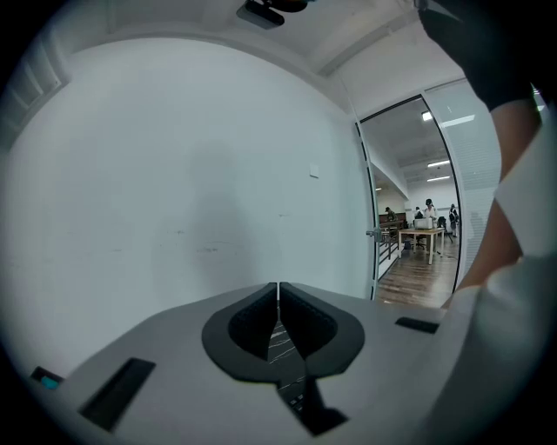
Which is nearer to the camera, would you say: pixel column 298, row 144 or pixel column 247, row 175? Tell me briefly. Pixel column 247, row 175 is the nearer one.
Check whether the distance from the camera to pixel column 280, row 246 is below 110 cm. Write 1 for yes and 0 for no. 1
distance from camera to pixel column 222, row 140? Roughly is fine. Tell me briefly. I'd say 55 cm.
For this image, is the camera closer to pixel column 281, row 159 or not, when compared with pixel column 174, row 291? Write 1 for yes and 0 for no. 0
Estimate how far from the lens pixel column 251, row 223 is. Roughly is fine. Tell me briefly. Around 62 cm.
how far is it pixel column 298, row 144 to pixel column 174, row 291
Roughly is fine. Tell me briefly. That's roughly 105 cm.
How far off is pixel column 281, row 159 from pixel column 222, row 140? Roughly is fine. Tell me briefly. That's roughly 34 cm.
